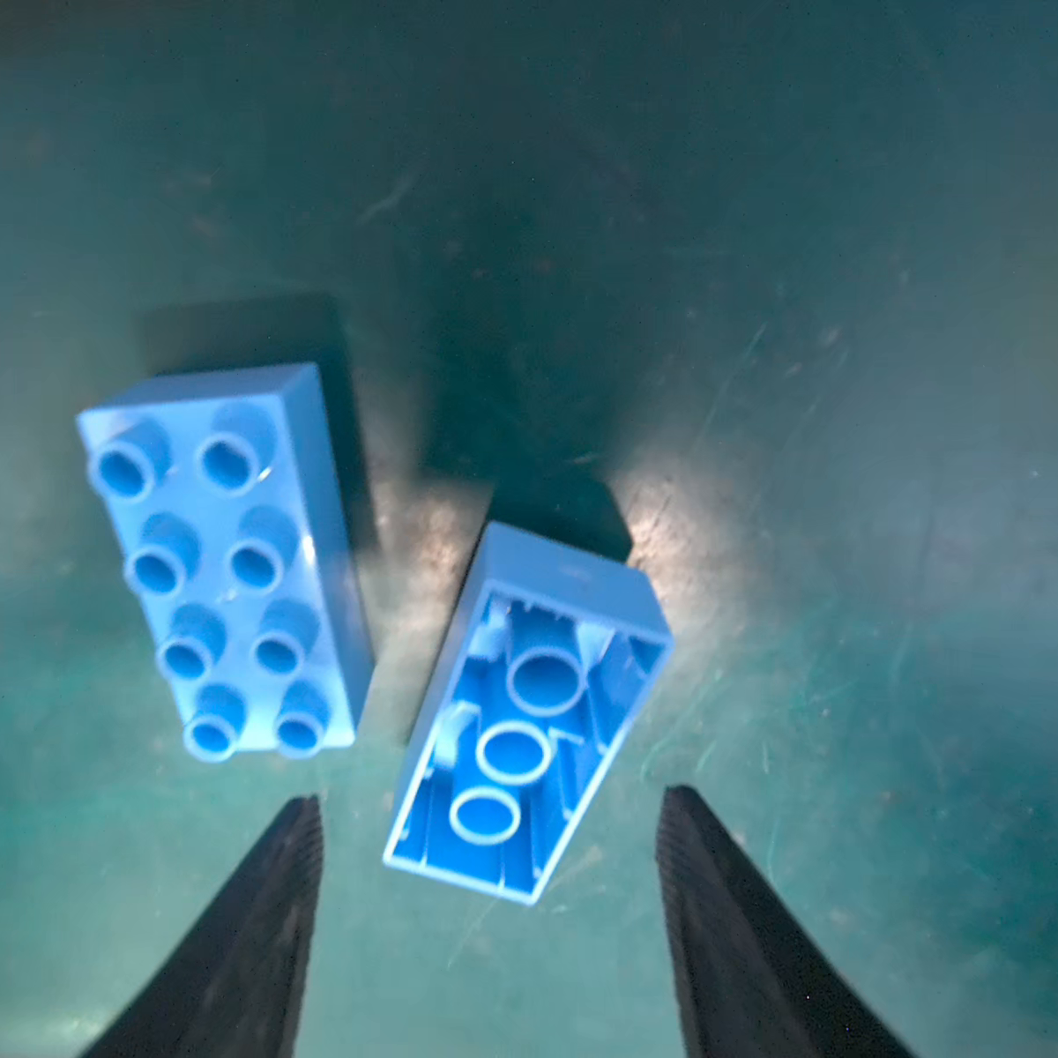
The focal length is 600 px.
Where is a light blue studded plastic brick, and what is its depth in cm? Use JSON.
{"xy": [555, 651], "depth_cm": 9.6}
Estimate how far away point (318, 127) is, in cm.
9.1
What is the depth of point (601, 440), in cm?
10.7
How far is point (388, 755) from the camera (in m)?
0.138
